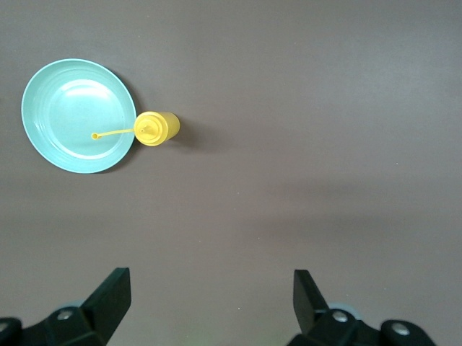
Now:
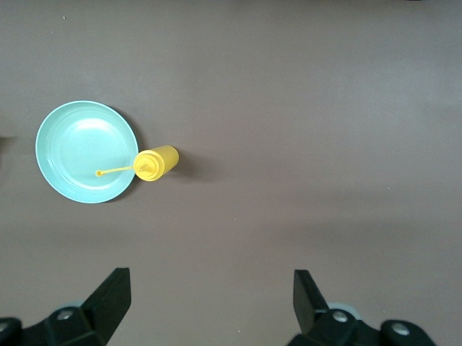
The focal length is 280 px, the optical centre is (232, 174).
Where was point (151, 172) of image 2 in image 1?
[153, 135]
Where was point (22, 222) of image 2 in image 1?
[8, 193]
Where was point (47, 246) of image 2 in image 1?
[35, 219]
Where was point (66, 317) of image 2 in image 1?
on the gripper
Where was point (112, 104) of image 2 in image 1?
[107, 64]
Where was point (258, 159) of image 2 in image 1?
[264, 130]
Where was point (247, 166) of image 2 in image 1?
[253, 137]
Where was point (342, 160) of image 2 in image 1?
[351, 133]
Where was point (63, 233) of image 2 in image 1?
[53, 205]
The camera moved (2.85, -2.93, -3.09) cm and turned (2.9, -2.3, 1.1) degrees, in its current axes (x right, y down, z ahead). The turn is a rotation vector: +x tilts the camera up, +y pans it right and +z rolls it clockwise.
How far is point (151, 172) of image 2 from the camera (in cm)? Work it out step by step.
Same point in image 1: (153, 135)
Lens distortion: small
Corrected for the turn = (153, 135) rotated by (-2.9, 2.3, -1.1) degrees = (165, 151)
Disparity in y = 151 - 172 = -21 px
Pixels from centre = 151 - 174 = -23 px
Depth = (focal length * move down - pixels from centre * move ahead) / disparity = (280 * (-2.93) - (-23) * (-3.09)) / (-21) = (-820.4 - 71.07) / (-21) = -891.47 / (-21) = 42.5 cm
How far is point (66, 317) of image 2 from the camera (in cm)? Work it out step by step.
Same point in image 1: it moves with the camera, so can't triangulate
Estimated depth: about 10.3 cm
